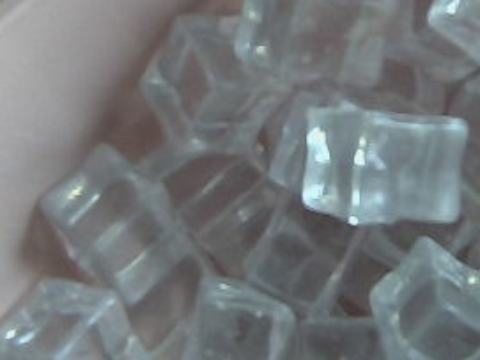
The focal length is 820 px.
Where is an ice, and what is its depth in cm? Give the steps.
Position in the image: (379, 167)
Endpoints: (303, 159), (459, 175)
Span in the image = sqrt((459 - 303)**2 + (175 - 159)**2) = 157 px
Physical span ~ 3.1 cm
Depth = focal length * physical span / span in the image = 820 * 3.1 / 157 = 16.2 cm
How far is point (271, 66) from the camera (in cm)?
16.2
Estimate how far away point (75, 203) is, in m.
0.167
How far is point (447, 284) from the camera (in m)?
0.163
